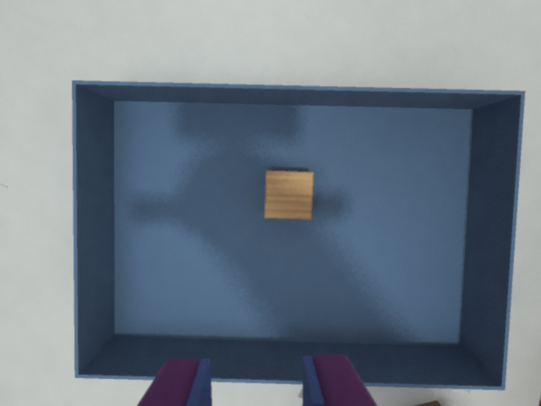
How far do the arm's fingertips sit from the cube at (288, 194)?
~17.7 cm
How far to the left or right of where the gripper is pointing is the bin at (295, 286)?
right 2.3 cm
Which way, up or down in its own camera frame, should the end effector shift to point directly at pixel (41, 117)?
up
Along the approach direction, how far must the gripper still advance to reach the bin?
~20.1 cm
sideways offset pixel (226, 272) vs gripper
left 2.3 cm
For this frame, decide whether the end effector is aligned with pixel (383, 271) to within 4.8 cm.
no
Camera view: pixel (41, 117) left or right of the gripper?
left
